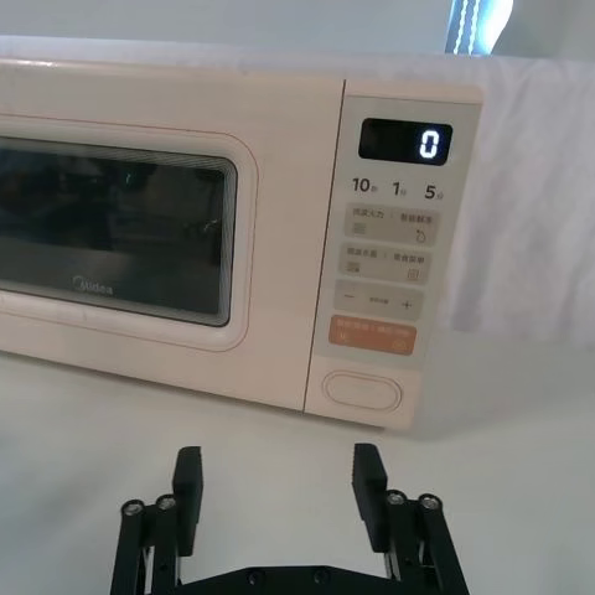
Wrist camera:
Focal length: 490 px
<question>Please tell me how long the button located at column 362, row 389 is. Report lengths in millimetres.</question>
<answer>Somewhere around 57 mm.</answer>
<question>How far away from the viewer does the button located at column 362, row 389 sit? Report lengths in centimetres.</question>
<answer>Looks like 35.9 cm.</answer>
